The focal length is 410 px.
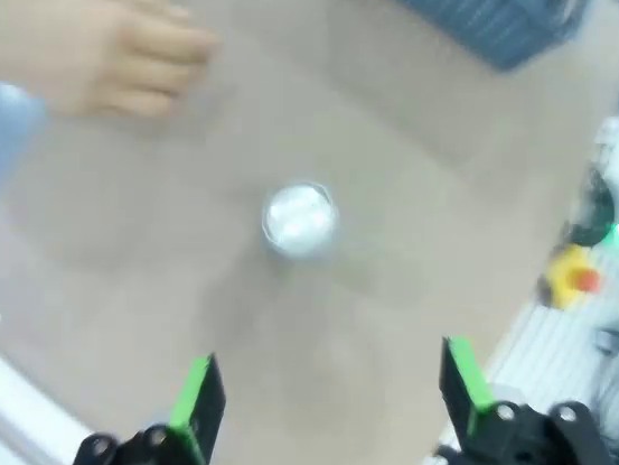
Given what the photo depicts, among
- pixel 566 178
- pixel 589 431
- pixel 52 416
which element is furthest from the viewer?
pixel 566 178

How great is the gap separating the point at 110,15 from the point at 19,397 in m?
0.425

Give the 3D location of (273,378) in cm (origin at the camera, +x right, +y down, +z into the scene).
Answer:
(-3.7, 15.0, 40.0)

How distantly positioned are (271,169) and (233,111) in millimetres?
75

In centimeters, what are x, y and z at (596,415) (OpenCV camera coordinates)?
(53.6, 34.4, 57.2)

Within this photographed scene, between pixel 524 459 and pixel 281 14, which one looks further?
pixel 281 14

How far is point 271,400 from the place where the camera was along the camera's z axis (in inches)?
15.69

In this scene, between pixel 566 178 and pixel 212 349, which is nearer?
pixel 212 349

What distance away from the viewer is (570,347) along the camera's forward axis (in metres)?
0.577

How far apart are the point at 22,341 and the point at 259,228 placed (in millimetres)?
307

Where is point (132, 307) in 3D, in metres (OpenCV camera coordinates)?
(-0.183, 0.077, 0.388)

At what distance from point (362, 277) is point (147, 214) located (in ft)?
0.756

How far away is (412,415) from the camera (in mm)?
413

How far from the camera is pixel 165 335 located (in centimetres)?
39.1

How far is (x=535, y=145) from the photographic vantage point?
0.440 metres

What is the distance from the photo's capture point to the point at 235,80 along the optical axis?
408 millimetres

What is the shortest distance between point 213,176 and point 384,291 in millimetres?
212

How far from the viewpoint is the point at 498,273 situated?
429 millimetres

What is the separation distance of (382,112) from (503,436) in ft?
1.253

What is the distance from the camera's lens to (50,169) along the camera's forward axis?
385mm

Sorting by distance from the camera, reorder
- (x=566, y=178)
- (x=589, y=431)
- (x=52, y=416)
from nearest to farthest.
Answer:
(x=589, y=431) < (x=52, y=416) < (x=566, y=178)

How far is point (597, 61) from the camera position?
0.457 metres

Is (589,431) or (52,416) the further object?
(52,416)
